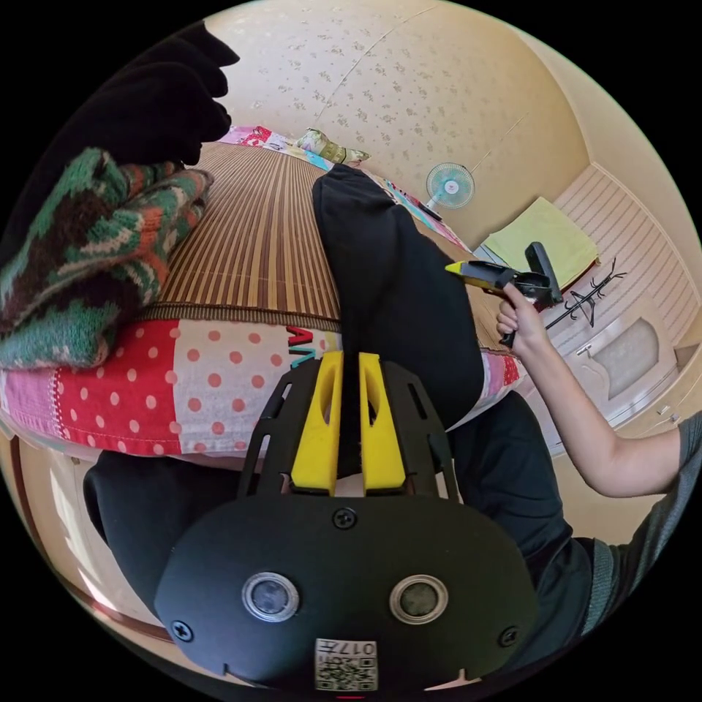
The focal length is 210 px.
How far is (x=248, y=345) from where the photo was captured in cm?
13.7

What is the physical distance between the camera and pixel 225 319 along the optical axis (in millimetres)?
135

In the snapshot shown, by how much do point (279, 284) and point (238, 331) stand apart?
0.07 m

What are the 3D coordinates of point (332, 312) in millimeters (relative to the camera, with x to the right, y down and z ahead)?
(-21, -44, 193)

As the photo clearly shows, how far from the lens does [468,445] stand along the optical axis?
45.0cm

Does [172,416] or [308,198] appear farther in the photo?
[308,198]

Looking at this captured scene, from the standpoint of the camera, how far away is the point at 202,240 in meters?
0.16

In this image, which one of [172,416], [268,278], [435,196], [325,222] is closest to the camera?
[172,416]

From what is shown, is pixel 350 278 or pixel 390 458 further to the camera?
pixel 350 278

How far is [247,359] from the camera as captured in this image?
13.4cm

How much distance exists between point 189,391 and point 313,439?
0.10m

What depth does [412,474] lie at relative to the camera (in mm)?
63

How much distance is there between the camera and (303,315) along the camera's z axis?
0.17m

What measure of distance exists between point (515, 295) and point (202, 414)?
1.310 feet

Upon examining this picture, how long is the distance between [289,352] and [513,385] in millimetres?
569

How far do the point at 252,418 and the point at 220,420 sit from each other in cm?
2.3

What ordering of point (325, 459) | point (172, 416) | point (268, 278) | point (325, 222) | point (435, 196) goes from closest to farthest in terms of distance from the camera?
point (325, 459), point (172, 416), point (268, 278), point (325, 222), point (435, 196)

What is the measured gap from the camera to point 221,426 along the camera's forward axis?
0.12m

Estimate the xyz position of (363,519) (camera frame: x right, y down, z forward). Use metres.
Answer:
(0.003, 0.043, 0.045)

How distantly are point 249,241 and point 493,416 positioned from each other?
0.59 metres

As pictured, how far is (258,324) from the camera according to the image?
0.15 m

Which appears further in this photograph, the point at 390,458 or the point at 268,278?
the point at 268,278

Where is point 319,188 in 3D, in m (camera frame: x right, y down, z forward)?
(-0.083, -0.402, 0.383)
